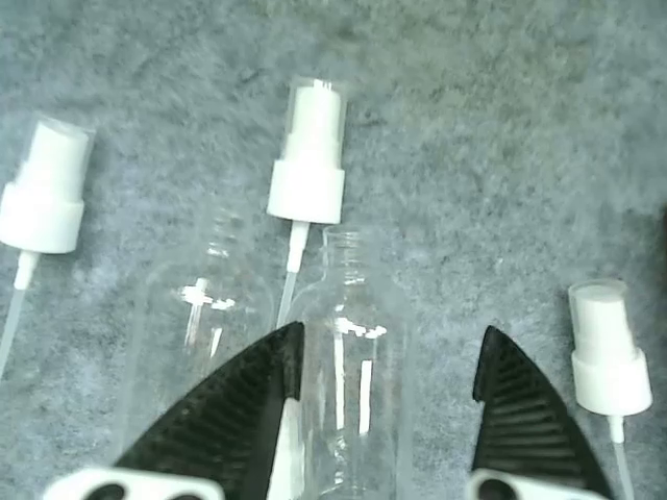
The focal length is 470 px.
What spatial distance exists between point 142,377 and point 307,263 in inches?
3.07

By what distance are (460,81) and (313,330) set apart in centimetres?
9.8

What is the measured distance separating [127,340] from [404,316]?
0.336 feet

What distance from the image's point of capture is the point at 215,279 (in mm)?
168

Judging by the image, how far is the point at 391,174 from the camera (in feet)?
0.514

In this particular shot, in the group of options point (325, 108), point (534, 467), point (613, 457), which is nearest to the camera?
point (534, 467)

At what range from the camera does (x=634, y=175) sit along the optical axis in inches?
6.09

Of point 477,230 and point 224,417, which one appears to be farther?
point 477,230

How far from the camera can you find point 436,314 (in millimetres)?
168

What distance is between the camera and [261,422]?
92mm

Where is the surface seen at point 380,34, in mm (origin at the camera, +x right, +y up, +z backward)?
(11, 67, -147)

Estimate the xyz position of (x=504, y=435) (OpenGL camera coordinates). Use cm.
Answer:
(3.0, -3.5, -9.0)

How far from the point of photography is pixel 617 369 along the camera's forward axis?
152mm

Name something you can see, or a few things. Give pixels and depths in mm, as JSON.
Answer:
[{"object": "plastic spray tops", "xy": [306, 156], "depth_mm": 138}]

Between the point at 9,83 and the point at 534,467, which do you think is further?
the point at 9,83

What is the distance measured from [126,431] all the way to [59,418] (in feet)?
0.086

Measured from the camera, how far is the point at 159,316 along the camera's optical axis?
172mm

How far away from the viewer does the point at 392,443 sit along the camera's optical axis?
182 mm
